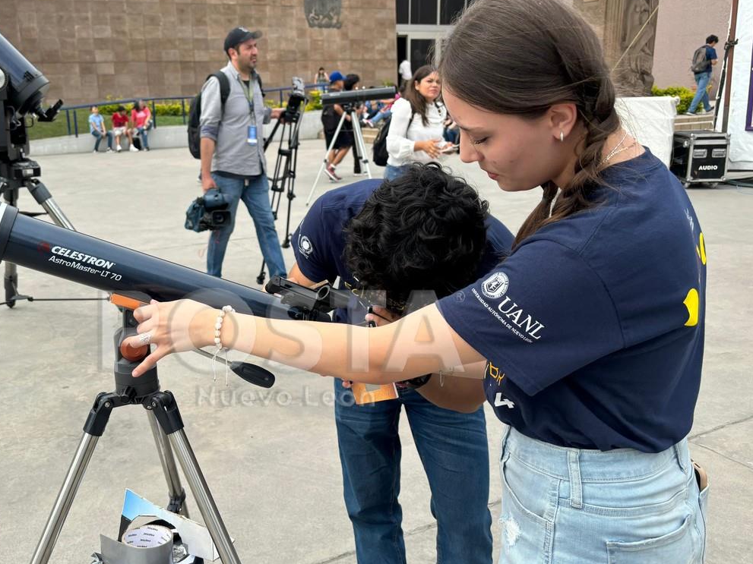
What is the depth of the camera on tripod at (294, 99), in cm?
575.4
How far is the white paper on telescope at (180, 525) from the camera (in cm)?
166.5
